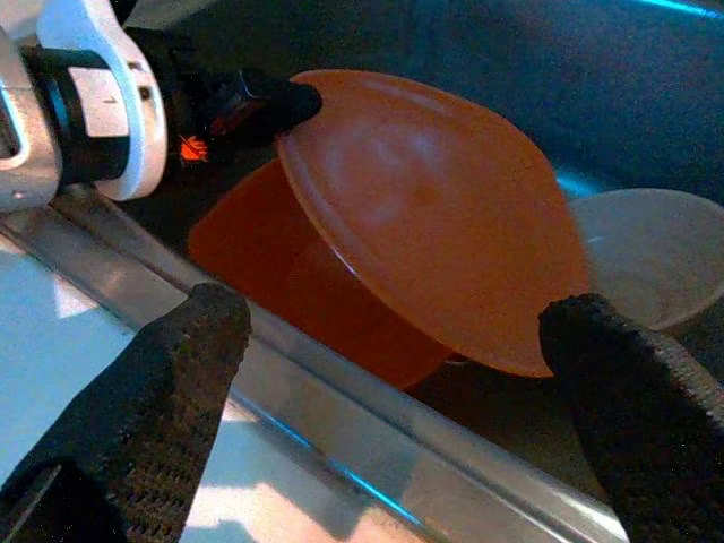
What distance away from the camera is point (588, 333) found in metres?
0.084

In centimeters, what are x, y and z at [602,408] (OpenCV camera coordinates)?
(4.5, 2.5, 8.0)

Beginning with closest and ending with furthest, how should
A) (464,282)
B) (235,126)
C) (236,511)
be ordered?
(236,511) → (235,126) → (464,282)

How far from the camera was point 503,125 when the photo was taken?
29.5 centimetres

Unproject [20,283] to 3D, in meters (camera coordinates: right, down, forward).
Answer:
(-0.122, 0.005, 0.167)

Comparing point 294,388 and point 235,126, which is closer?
point 294,388

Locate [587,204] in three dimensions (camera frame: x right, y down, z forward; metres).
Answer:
(0.186, -0.051, 0.355)

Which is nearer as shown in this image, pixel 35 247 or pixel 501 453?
pixel 501 453

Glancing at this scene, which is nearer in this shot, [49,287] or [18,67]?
[18,67]

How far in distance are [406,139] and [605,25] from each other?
0.596 feet

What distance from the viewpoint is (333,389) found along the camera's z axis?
14.2 cm

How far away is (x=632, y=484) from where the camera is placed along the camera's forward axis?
72 mm

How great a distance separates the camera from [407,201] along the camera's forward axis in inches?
10.52

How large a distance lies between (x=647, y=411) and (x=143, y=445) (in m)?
0.075

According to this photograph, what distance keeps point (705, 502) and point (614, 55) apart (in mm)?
365

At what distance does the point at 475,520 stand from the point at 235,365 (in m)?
0.078

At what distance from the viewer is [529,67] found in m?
0.371

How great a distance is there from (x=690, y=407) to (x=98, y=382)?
0.084 meters

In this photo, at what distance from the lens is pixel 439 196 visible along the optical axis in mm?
281

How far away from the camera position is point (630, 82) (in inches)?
13.25

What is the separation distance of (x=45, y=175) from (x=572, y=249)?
0.864 ft

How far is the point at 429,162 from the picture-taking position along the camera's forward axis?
293 millimetres

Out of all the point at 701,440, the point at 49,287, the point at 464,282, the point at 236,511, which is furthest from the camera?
the point at 464,282
